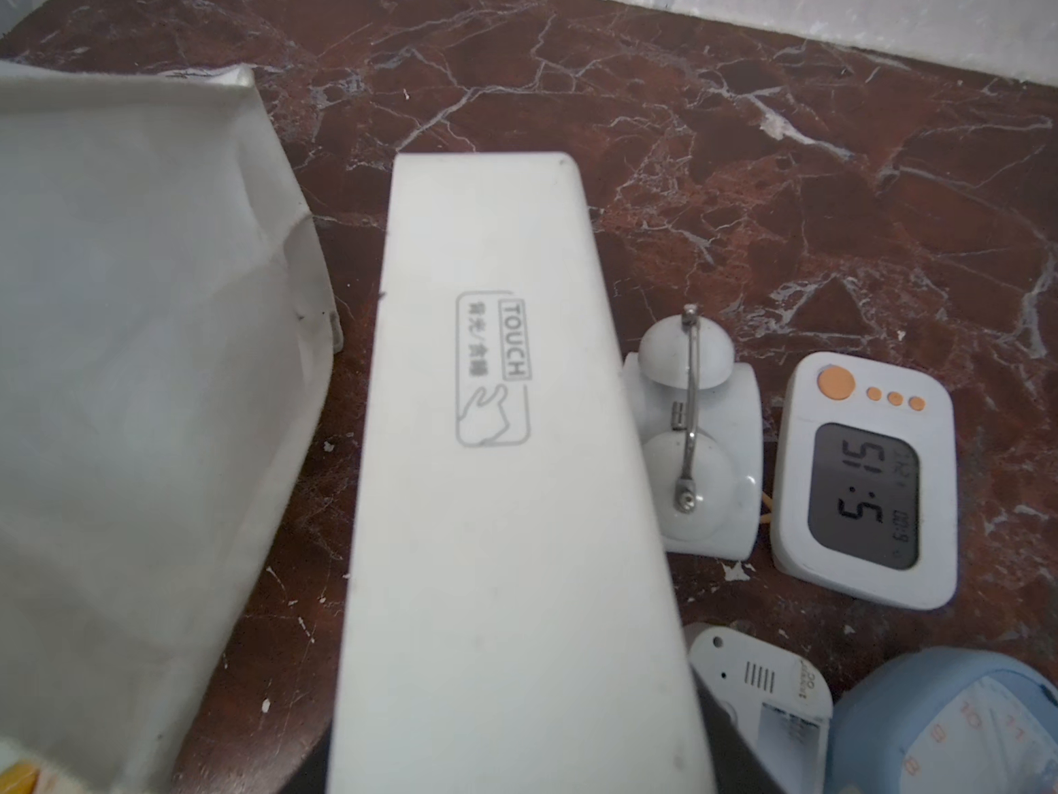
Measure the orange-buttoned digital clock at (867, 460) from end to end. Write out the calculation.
Physical span: about 10.0 cm
Edges: (861, 597), (873, 360)
Apparent span = sqrt((873 - 861)^2 + (597 - 360)^2) = 237 px
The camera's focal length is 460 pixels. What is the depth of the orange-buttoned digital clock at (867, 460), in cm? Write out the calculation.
Distance from the camera = focal length * physical span / apparent span = 460 * 10.0 / 237 = 19.4 cm
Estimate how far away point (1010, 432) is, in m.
0.242
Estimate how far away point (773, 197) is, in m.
0.308
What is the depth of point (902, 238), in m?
0.291
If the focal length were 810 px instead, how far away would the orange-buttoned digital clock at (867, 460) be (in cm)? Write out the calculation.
Distance from the camera = focal length * physical span / apparent span = 810 * 10.0 / 237 = 34.2 cm
